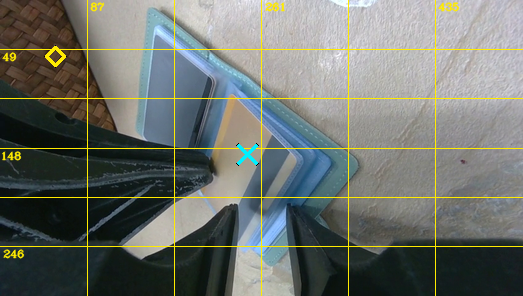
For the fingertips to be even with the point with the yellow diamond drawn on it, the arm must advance 143 millimeters.
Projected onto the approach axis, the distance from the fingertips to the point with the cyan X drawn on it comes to 28 millimeters.
